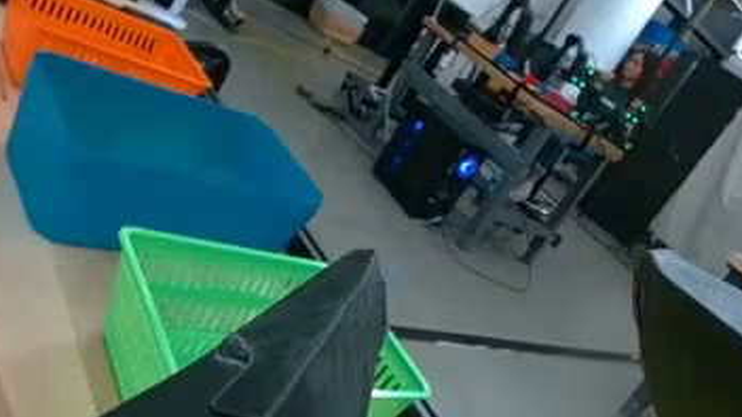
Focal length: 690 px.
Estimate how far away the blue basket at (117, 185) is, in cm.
42.7
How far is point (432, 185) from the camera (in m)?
3.532
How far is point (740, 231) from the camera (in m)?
3.830
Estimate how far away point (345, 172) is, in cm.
355.9
